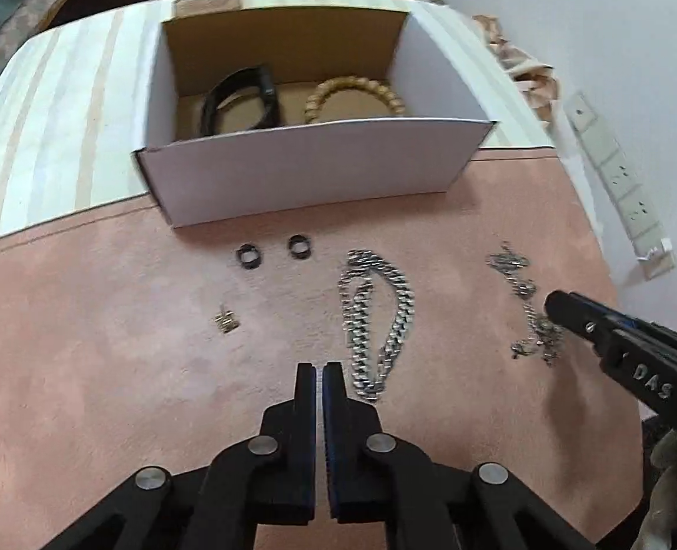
Question: Estimate how far from the lens the white cardboard box at column 312, row 162 is. I need it in cm.
Answer: approximately 17.0 centimetres

Question: How far into the scene is the striped cloth at column 64, row 115, counting from the camera, in cm?
Answer: approximately 20.9 centimetres

Question: How far from the camera would you say the point at column 110, row 208 is, in cm?
Answer: approximately 18.9 centimetres

Question: Length of the straight line joining the white cardboard box at column 312, row 162 and the point at column 110, row 208, in cm?
Answer: approximately 13.0 centimetres

Question: From the camera's point of view, is the point at column 302, row 493 or the point at column 505, row 415 farther away?
Answer: the point at column 505, row 415

Question: If I'm looking through this camera, how far away is the point at column 126, row 171, in cm?
Answer: approximately 20.0 centimetres

